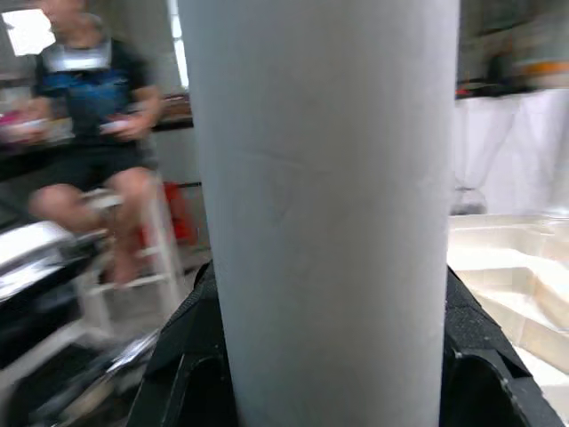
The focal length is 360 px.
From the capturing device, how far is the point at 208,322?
0.065 metres

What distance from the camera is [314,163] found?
0.157 ft

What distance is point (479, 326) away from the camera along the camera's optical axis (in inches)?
2.57

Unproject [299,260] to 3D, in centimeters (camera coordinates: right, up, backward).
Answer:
(0.2, -0.7, -5.2)

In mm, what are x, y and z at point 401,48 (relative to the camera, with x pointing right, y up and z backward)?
(15, 20, -45)

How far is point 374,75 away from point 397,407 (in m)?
0.051

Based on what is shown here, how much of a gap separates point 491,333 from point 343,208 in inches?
1.55

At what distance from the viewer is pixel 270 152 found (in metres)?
0.048

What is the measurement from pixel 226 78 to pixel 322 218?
0.90 inches

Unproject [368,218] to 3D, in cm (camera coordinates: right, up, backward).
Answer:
(1.1, -0.1, -5.0)

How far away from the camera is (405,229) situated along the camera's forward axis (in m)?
0.052

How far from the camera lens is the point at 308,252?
0.169ft

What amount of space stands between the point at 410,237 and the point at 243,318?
28 mm

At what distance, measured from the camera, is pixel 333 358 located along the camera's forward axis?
2.13 inches

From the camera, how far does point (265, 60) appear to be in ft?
0.147

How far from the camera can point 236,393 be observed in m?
0.061

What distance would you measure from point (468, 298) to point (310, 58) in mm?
58
